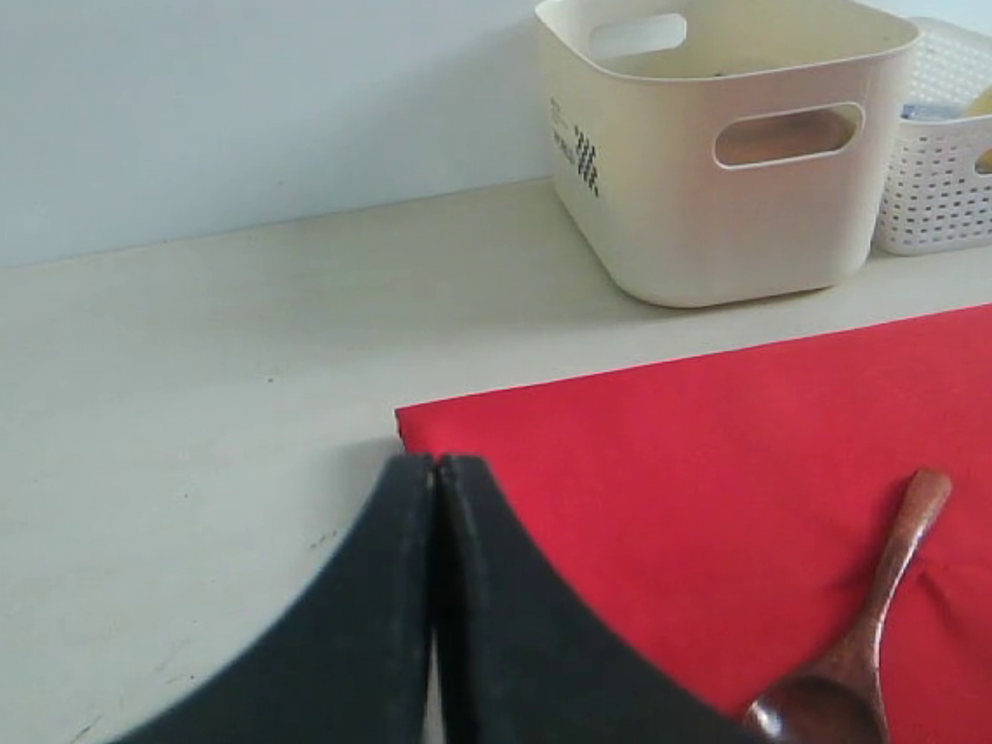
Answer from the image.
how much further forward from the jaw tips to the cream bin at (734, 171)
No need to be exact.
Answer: 35 centimetres ahead.
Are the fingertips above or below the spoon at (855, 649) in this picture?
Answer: The fingertips appear above the spoon at (855, 649) in the picture.
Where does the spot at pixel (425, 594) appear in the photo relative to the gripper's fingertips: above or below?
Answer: In the photo, the spot at pixel (425, 594) is below the gripper's fingertips.
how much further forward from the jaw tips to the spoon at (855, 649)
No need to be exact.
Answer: 13 centimetres ahead.
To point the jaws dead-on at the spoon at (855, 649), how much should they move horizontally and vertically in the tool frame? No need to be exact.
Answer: It's 14 centimetres to the right and 15 centimetres down in the gripper's frame.
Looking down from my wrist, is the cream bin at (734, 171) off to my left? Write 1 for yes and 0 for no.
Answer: 0
